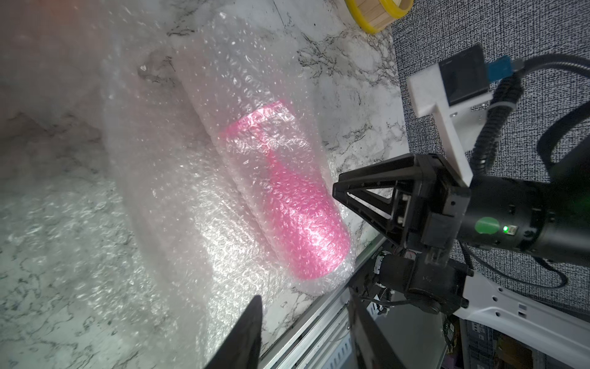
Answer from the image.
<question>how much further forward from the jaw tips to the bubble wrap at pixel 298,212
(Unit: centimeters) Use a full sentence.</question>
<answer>In the pointing direction, the distance still to close between the jaws and the bubble wrap at pixel 298,212 is 10.4 centimeters.</answer>
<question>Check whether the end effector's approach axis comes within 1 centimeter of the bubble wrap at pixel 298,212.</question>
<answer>No.</answer>
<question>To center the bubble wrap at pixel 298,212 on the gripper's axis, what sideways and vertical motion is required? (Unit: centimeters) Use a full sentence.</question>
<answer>The alignment correction needed for the bubble wrap at pixel 298,212 in the end effector's frame is 0.3 centimeters left and 2.0 centimeters down.</answer>
